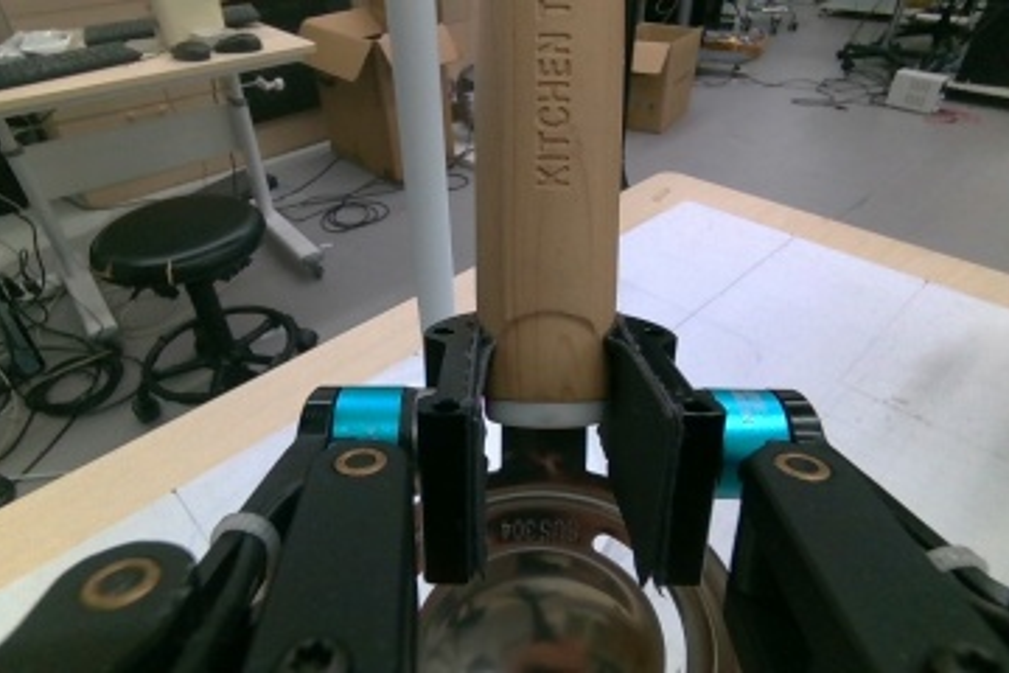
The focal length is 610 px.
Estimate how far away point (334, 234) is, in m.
2.025
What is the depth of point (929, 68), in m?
3.097
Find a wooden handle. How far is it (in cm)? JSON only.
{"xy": [547, 46], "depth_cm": 9.3}
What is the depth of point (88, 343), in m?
1.561
